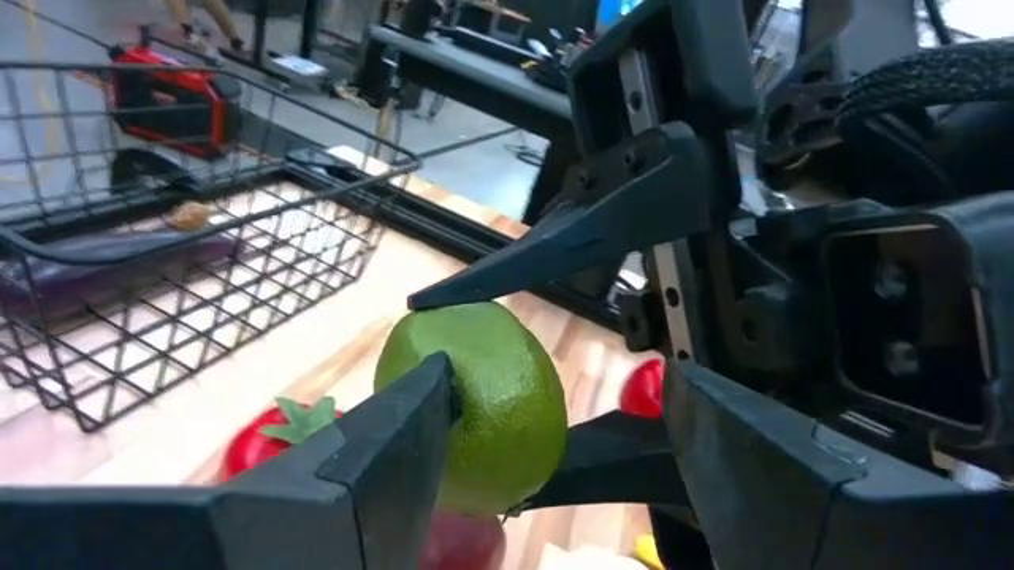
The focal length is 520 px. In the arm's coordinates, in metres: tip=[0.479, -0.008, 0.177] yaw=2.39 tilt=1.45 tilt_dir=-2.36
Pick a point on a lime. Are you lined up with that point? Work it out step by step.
Lime: pixel (482, 395)
Going straight down, the gripper lands at: (552, 391)
Offset right in the image ≈ -0.015 m
Offset up in the image ≈ -0.004 m
Image right, in the arm's axes = (cos(yaw), sin(yaw)) = (cos(2.39), sin(2.39)) = (-0.731, 0.683)
Image up, in the arm's axes = (-sin(yaw), cos(yaw)) = (-0.683, -0.731)
Move = offset right × image right + offset up × image up = -0.015 × (-0.731, 0.683) + (-0.004) × (-0.683, -0.731) = (0.014, -0.007) m
New position = tip + move = (0.479, -0.008) + (0.014, -0.007) = (0.493, -0.015) m
Length of the move = √(0.014² + (-0.007)²) = 0.016 m
Lined up (within 0.02 m)? 0.016 < 0.02, so yes
